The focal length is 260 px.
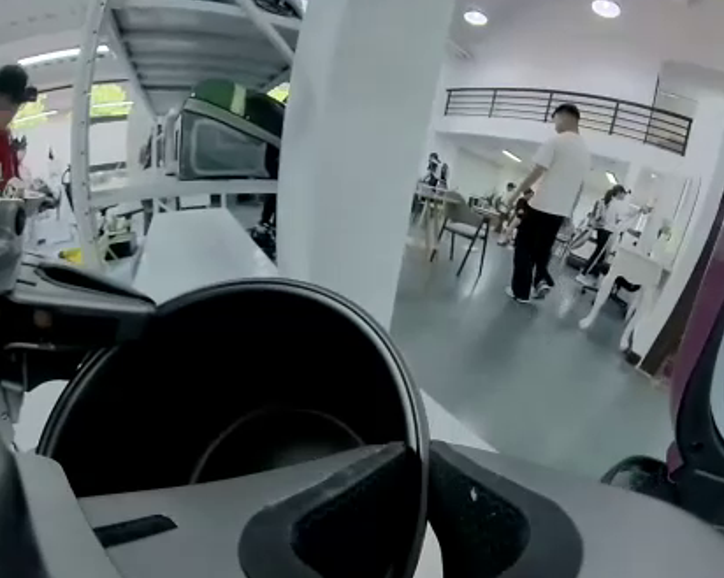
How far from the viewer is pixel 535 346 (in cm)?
156.5

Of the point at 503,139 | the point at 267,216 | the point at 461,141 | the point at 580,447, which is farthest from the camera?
the point at 461,141

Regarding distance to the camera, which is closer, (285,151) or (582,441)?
(285,151)

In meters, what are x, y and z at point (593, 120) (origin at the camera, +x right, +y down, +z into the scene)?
(4.114, -3.388, 3.411)

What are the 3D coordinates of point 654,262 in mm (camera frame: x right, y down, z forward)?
(2100, -264, 1226)

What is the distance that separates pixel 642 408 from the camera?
942 millimetres

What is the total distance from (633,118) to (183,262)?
6493 millimetres

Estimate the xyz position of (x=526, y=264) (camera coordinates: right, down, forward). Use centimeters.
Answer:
(145.0, -24.9, 207.8)

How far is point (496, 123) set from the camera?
494.1 cm

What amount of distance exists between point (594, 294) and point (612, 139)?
3395 millimetres

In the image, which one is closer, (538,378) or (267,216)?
(538,378)

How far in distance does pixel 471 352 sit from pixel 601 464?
961 millimetres

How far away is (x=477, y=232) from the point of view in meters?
2.328

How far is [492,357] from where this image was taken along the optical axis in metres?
1.470

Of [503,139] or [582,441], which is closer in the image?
[582,441]

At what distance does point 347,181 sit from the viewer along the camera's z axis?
0.509m

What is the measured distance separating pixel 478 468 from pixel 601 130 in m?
6.192

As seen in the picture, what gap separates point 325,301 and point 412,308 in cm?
187.4

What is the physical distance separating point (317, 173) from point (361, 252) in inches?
7.71

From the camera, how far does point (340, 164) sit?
48.7 centimetres

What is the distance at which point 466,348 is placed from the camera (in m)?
1.546

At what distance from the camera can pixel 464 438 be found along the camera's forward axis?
0.330 metres

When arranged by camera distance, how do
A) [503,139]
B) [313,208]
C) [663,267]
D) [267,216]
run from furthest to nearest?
1. [503,139]
2. [267,216]
3. [663,267]
4. [313,208]
